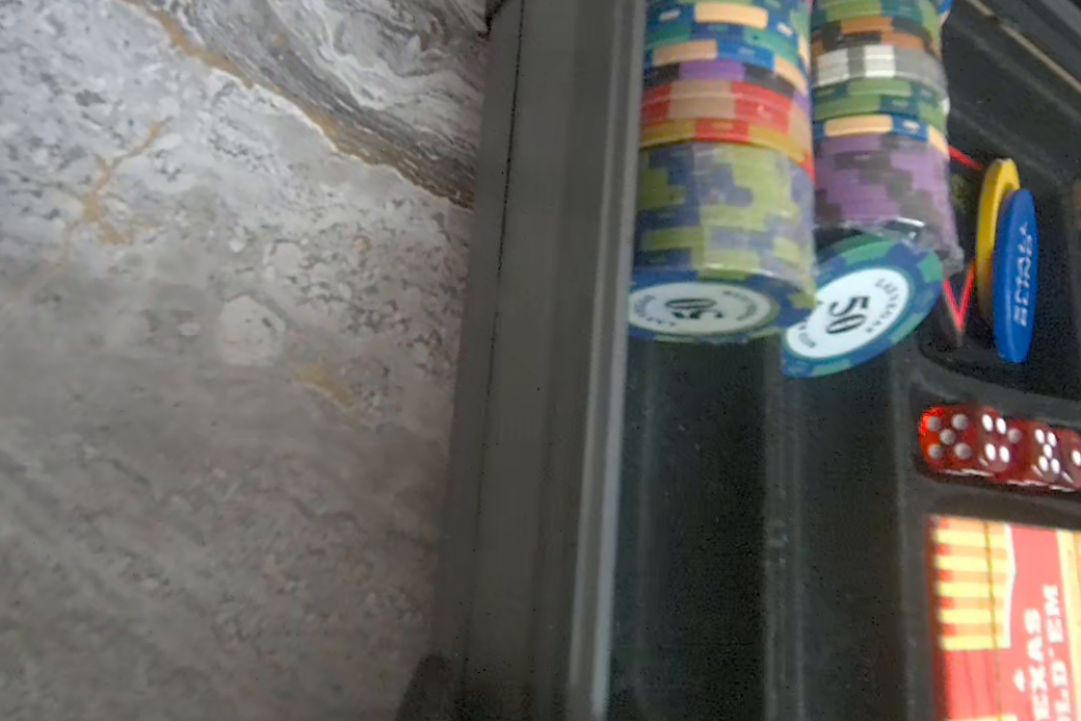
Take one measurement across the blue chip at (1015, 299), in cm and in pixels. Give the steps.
Actual span ≈ 4.3 cm
Edge pixels: (1014, 362), (1017, 190)
Span in pixels = √((1017 - 1014)² + (362 - 190)²) = 172 px
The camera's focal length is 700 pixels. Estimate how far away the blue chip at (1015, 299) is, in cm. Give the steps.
Depth = focal length · actual span / span in pixels = 700 · 4.3 / 172 = 17.5 cm
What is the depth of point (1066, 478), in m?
0.174
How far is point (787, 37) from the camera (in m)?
0.114
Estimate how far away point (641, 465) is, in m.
0.132
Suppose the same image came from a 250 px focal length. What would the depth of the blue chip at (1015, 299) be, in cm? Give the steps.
Depth = focal length · actual span / span in pixels = 250 · 4.3 / 172 = 6.2 cm
